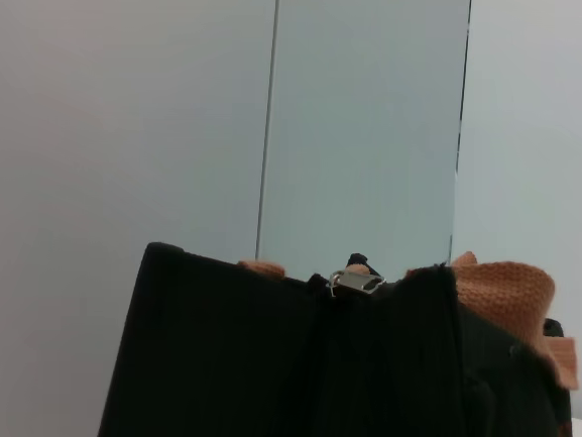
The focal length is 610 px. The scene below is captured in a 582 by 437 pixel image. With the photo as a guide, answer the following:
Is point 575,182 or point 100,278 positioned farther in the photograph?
point 575,182

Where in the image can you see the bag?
(306,378)

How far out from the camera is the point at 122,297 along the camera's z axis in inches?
17.26

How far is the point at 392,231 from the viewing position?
741mm

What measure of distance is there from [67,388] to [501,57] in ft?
2.305

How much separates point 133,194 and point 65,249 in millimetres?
64

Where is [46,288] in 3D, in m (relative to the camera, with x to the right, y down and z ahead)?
(-0.154, 0.044, 0.391)

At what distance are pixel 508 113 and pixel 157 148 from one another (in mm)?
561

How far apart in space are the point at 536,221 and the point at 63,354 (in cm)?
63.6

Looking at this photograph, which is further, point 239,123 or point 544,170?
point 544,170

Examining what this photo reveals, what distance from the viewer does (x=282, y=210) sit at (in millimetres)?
576

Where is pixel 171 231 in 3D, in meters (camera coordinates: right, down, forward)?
(-0.091, 0.010, 0.468)

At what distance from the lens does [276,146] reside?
1.844ft

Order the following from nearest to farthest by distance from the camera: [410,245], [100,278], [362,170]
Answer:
[100,278] → [362,170] → [410,245]

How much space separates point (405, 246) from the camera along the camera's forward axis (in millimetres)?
768

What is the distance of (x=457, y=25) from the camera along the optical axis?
2.773 feet

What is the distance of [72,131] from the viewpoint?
397 millimetres

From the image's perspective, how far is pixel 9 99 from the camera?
364mm
